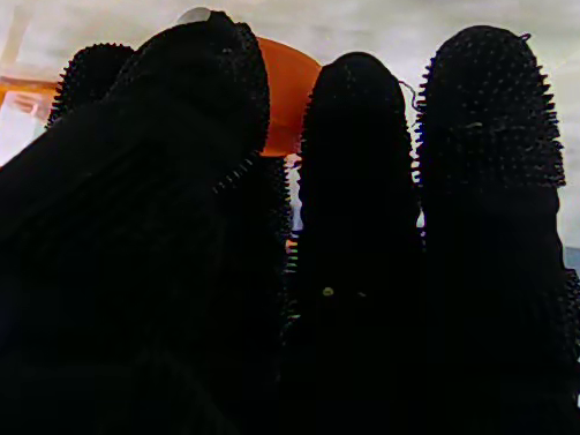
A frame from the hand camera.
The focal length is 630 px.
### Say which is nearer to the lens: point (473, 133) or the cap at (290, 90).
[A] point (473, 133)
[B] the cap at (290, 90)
[A]

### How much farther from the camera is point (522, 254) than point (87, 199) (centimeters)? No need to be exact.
4 cm

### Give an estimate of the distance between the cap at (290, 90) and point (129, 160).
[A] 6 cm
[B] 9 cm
[A]

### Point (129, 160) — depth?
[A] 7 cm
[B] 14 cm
[A]

